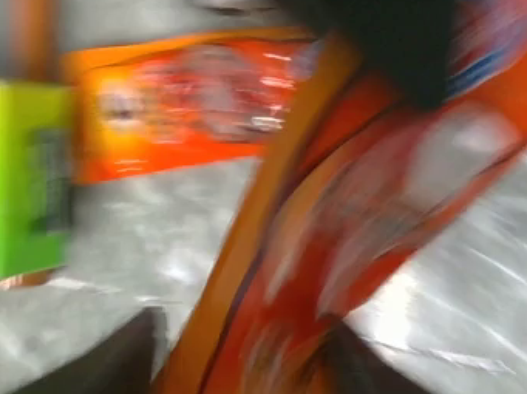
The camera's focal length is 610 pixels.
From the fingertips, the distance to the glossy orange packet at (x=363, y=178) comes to 4.9 centimetres.
